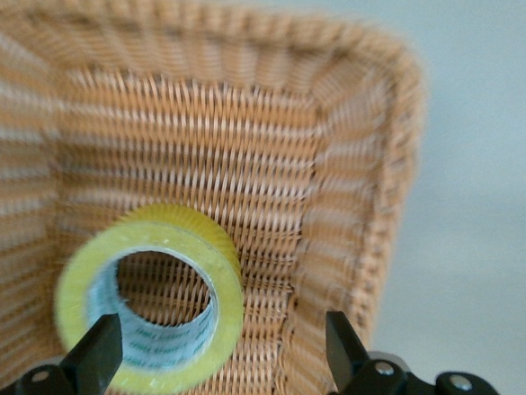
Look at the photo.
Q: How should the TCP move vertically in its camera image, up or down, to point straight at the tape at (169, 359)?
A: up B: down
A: B
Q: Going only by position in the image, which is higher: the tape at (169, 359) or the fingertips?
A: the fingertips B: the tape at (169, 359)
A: A
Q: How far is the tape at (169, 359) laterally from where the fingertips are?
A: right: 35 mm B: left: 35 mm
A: B
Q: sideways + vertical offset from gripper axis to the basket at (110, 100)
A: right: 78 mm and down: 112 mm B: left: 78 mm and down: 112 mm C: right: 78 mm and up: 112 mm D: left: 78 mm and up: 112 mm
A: D
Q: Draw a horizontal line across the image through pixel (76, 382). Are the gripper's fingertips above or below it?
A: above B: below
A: A
